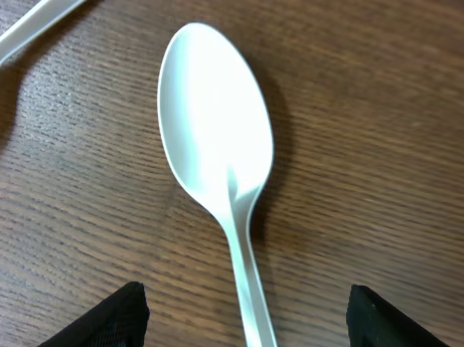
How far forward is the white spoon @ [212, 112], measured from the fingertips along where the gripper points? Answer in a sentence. Projected onto the approach axis, the distance from the fingertips to the white spoon @ [212, 112] comes to 4.0 cm.
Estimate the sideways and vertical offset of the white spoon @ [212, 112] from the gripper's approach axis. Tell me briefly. It's 1.2 cm to the left and 4.6 cm up.
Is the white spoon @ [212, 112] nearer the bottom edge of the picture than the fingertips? No.
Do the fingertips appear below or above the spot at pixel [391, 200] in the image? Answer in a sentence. In the image, the fingertips are below the spot at pixel [391, 200].
